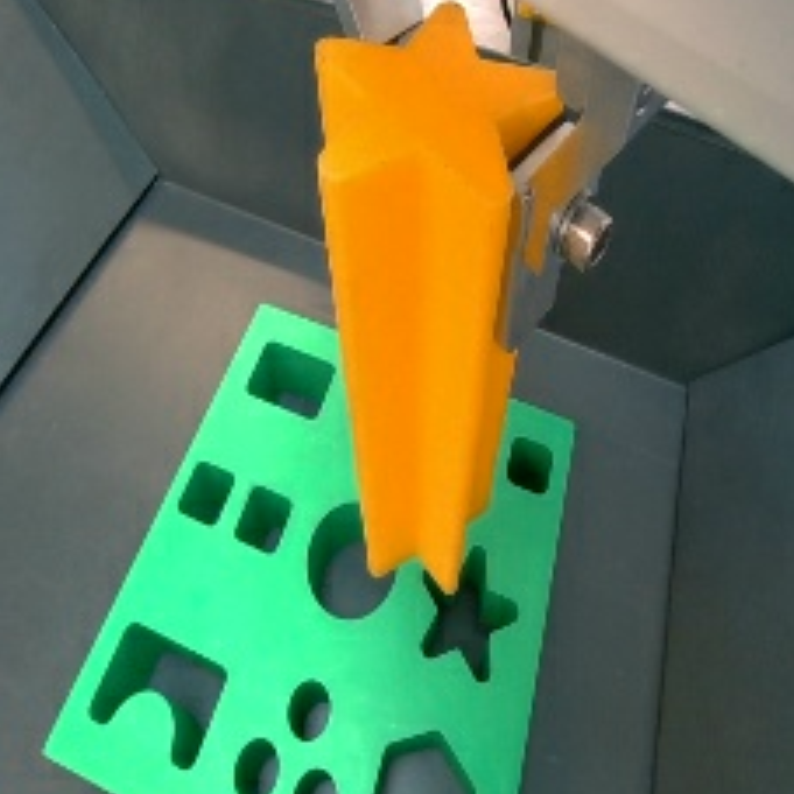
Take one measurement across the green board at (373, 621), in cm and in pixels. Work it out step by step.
Actual size ≈ 22.6 cm
Edges: (150, 535), (532, 683)
Size in the image = √((532 − 150)² + (683 − 535)²) = 410 px
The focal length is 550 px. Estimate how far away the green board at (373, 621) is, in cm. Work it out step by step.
Distance from the camera = focal length × actual size / size in the image = 550 × 22.6 / 410 = 30.3 cm
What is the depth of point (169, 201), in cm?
51.0
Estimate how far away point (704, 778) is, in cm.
29.1
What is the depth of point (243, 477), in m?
0.335
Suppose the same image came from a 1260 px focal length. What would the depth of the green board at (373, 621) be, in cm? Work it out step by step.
Distance from the camera = focal length × actual size / size in the image = 1260 × 22.6 / 410 = 69.5 cm
